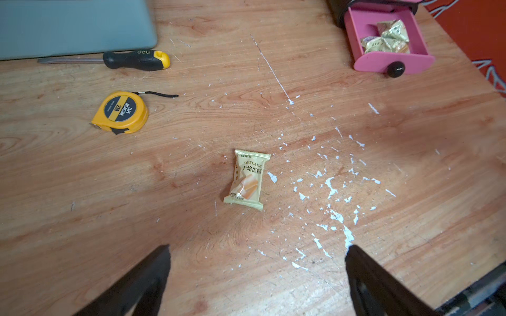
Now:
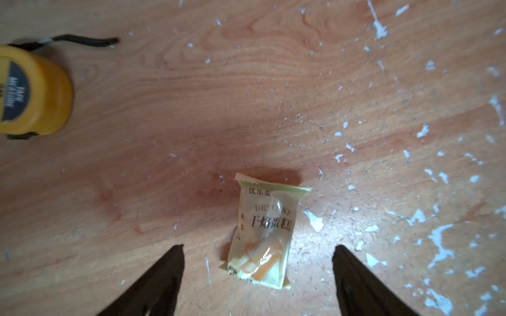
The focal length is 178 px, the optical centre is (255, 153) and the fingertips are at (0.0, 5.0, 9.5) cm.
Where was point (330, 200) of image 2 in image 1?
[279, 167]
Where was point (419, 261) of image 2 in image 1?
[323, 195]
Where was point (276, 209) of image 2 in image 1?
[254, 163]
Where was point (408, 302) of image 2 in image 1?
[323, 218]
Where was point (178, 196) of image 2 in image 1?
[201, 166]
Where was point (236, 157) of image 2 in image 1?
[233, 147]
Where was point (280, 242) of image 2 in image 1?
[256, 180]
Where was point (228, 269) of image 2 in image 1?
[231, 194]
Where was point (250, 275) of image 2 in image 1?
[242, 196]
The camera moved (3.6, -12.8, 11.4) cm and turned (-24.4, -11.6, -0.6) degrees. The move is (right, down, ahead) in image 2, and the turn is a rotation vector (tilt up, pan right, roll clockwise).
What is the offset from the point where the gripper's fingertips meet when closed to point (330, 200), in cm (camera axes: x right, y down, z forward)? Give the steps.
Same point in image 1: (279, 167)
Lens distortion: small
Corrected for the turn = (279, 167) rotated by (24.4, 11.6, 0.6) degrees = (321, 87)
Disparity in y = 87 − 200 = -113 px
Pixels from centre = 87 − 153 = -66 px
Depth = (focal length × move down − pixels from centre × move ahead) / disparity = (178 × (-12.8) − (-66) × 11.4) / (-113) = (-2278.4 − (-752.4)) / (-113) = -1526 / (-113) = 13.5 cm
Right of the camera ≈ 5.8 cm
Down from the camera ≈ 3.4 cm
From the fingertips = (right, down, depth) − fingertips = (5.8, 3.4, 13.5) − (0.0, 5.0, 9.5) = (5.8, -1.6, 4.0) cm
Between the fingers? no
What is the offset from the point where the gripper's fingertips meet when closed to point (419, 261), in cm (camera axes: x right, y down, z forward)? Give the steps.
Same point in image 1: (323, 195)
Lens distortion: small
Corrected for the turn = (323, 195) rotated by (24.4, 11.6, 0.6) degrees = (368, 119)
Disparity in y = 119 − 261 = -142 px
Pixels from centre = 119 − 153 = -34 px
Depth = (focal length × move down − pixels from centre × move ahead) / disparity = (178 × (-12.8) − (-34) × 11.4) / (-142) = (-2278.4 − (-387.6)) / (-142) = -1890.8 / (-142) = 13.3 cm
Right of the camera ≈ 12.3 cm
Down from the camera ≈ 7.6 cm
From the fingertips = (right, down, depth) − fingertips = (12.3, 7.6, 13.3) − (0.0, 5.0, 9.5) = (12.3, 2.6, 3.8) cm
Between the fingers? no
